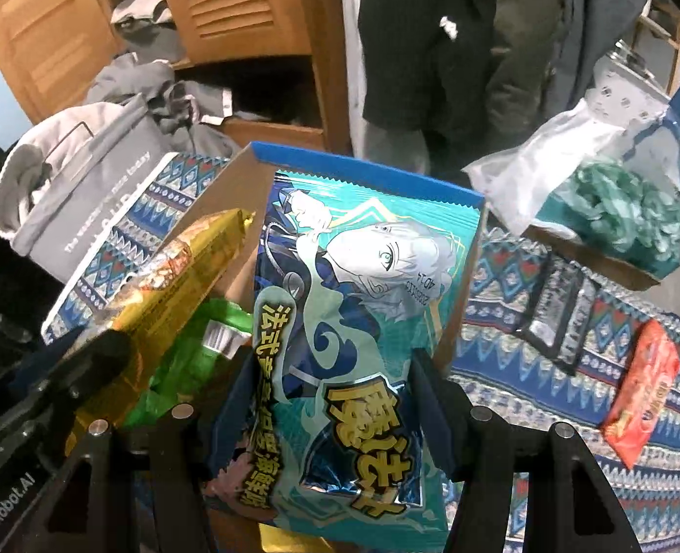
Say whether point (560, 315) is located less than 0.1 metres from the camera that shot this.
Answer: No
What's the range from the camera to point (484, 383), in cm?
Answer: Approximately 22.6 centimetres.
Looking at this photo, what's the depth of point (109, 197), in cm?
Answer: The depth is 39.2 centimetres.
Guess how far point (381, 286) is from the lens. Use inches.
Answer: 4.2 inches or so.
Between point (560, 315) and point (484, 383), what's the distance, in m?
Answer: Estimated: 0.099 metres.
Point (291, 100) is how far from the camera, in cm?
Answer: Point (291, 100) sits about 78.6 centimetres away.
